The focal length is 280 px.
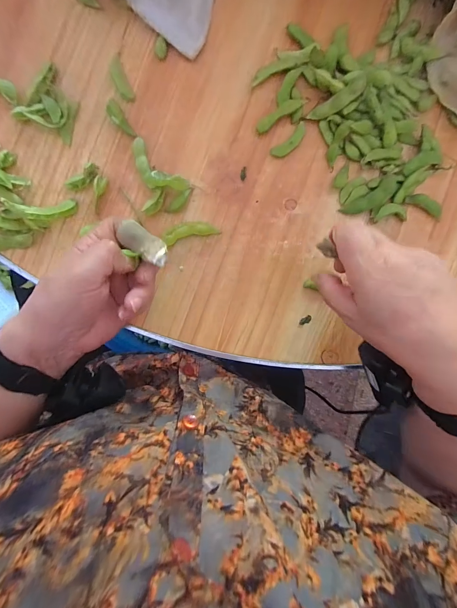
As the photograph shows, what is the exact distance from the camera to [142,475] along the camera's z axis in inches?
7.68

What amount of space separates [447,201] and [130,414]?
39.1 cm

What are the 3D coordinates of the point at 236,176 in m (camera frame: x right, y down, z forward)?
(0.009, -0.130, 0.289)

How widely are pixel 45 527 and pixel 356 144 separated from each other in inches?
15.51

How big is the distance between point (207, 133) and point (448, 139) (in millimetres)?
258

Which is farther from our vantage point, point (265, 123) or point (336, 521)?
point (265, 123)

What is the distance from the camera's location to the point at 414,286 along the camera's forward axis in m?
0.187

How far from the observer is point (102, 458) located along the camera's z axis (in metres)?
0.203

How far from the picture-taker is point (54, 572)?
150 mm

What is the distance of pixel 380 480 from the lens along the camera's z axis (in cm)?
21.5

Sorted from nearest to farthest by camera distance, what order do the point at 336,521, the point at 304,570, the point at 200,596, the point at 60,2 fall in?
the point at 200,596, the point at 304,570, the point at 336,521, the point at 60,2

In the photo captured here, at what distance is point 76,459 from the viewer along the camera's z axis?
0.659ft

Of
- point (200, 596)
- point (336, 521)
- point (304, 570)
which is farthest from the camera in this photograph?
point (336, 521)

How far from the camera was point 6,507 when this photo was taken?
0.564 ft

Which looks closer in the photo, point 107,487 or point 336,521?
point 107,487

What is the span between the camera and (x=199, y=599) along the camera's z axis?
14.4 centimetres

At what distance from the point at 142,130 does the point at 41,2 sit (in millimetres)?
149

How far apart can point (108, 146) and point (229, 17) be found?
6.88 inches

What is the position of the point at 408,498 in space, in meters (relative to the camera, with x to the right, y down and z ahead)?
(0.131, 0.141, 0.205)

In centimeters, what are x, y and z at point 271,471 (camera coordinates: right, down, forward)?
(3.4, 13.3, 22.5)

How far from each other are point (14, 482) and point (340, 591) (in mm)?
216

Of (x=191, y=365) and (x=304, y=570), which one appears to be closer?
(x=304, y=570)

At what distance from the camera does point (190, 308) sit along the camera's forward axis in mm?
291
